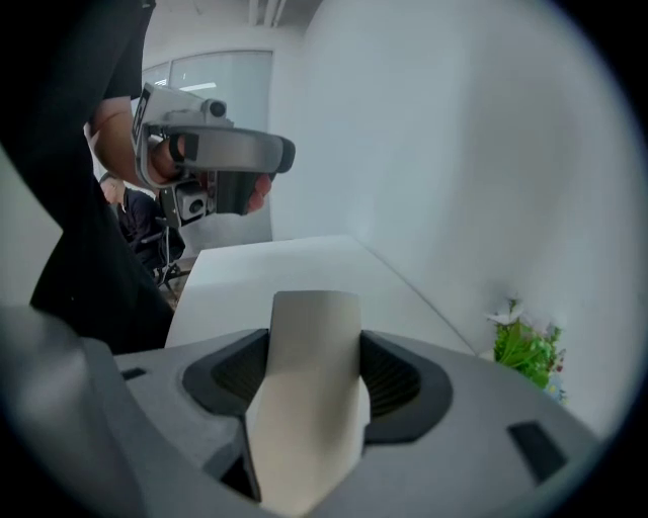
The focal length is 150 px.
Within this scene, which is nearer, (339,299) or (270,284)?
(339,299)

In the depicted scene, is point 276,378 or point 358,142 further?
point 358,142

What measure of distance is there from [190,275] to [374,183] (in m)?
0.635

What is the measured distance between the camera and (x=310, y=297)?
0.294 feet

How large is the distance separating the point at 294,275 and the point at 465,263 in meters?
0.415

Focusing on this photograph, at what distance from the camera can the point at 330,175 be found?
2.307 ft

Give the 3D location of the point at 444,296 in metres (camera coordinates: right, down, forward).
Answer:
(0.303, 0.098, 0.317)

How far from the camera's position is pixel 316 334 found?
8.0cm

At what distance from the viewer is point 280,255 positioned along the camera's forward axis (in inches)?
18.87

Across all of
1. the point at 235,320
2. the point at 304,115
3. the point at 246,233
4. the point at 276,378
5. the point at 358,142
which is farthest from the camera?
the point at 246,233

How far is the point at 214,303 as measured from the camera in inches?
11.56

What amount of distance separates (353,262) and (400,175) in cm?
29.5

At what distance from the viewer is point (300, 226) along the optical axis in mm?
1060

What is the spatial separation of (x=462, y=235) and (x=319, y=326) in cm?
36.6

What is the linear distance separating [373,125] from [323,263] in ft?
1.635

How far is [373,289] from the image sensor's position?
379mm

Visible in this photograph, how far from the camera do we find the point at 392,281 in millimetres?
408

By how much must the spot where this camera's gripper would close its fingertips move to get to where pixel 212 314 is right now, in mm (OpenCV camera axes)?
(-226, 66, 163)

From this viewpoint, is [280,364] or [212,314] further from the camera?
[212,314]

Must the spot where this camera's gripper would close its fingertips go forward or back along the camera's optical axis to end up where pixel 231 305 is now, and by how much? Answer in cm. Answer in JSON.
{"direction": "forward", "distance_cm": 19.2}

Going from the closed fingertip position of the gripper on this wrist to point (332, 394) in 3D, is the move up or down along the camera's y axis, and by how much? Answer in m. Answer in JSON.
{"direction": "down", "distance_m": 0.025}

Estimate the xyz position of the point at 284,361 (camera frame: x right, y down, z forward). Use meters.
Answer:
(-0.022, 0.058, 0.074)

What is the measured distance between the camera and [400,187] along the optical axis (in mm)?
388

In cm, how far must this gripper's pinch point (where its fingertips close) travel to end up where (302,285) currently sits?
27.0

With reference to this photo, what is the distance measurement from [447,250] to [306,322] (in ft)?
1.242

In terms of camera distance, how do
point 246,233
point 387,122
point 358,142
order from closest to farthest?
point 387,122 → point 358,142 → point 246,233

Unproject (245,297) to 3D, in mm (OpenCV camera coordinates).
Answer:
(-176, 92, 320)
